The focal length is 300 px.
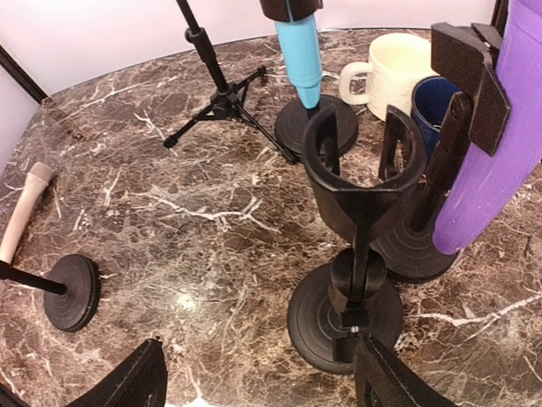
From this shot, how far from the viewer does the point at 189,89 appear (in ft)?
1.595

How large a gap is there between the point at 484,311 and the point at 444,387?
0.281 ft

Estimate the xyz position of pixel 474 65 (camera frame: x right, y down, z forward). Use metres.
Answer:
(0.087, -0.059, 0.099)

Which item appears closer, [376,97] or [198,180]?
[376,97]

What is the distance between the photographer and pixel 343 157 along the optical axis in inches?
13.98

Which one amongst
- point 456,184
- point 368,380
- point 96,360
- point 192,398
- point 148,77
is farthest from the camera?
point 148,77

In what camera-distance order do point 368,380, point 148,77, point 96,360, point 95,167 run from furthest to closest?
point 148,77
point 95,167
point 96,360
point 368,380

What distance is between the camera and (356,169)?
0.344 meters

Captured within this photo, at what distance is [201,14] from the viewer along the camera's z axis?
1.646 ft

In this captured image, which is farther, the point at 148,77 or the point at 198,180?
the point at 148,77

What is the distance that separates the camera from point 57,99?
64.0 cm

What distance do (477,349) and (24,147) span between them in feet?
3.139

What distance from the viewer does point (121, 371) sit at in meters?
0.067

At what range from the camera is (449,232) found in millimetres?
165

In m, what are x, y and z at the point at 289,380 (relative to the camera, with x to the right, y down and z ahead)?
(0.019, 0.170, 0.255)

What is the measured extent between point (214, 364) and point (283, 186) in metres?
0.214

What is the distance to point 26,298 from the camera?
0.366m

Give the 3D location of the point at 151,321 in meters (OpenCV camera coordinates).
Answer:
(-0.139, 0.138, 0.311)

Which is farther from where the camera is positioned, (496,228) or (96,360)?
(96,360)

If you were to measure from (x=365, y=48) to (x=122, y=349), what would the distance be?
1.873ft

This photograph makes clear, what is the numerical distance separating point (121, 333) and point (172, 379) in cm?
9.0

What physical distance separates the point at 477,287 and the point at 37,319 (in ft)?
1.939

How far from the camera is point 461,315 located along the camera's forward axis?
0.799 feet
